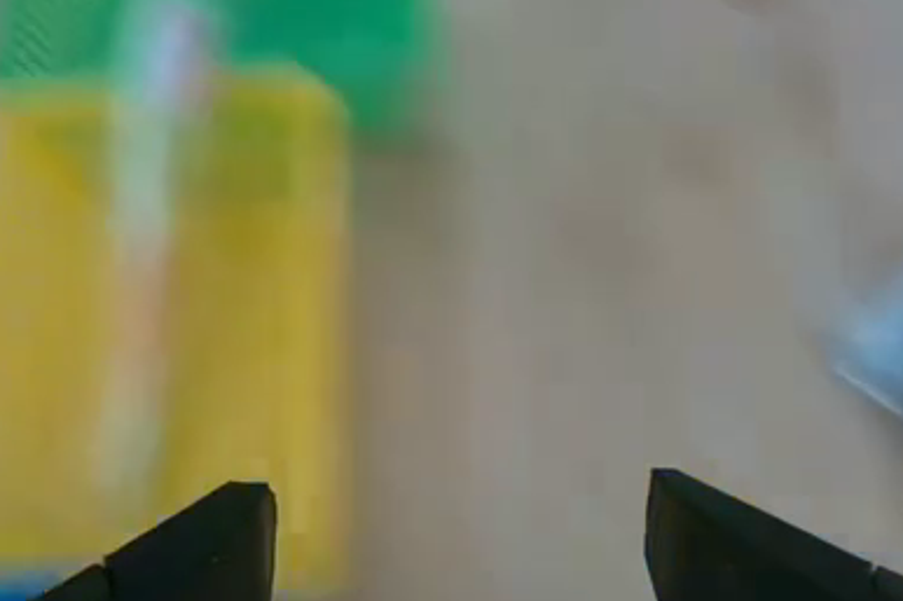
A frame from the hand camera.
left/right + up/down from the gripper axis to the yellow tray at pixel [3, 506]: Left by 0.127 m, then down by 0.064 m.
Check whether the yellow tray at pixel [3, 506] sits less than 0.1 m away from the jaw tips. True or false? False.
